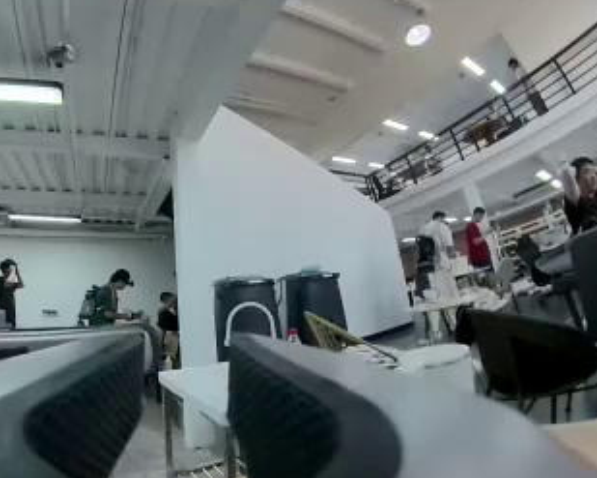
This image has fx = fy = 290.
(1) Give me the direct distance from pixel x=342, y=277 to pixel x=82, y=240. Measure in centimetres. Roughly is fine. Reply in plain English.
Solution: My estimate is 423 cm.
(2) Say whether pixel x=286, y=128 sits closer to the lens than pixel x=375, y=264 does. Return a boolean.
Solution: false
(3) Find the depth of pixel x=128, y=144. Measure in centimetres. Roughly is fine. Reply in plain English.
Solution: Around 255 cm.
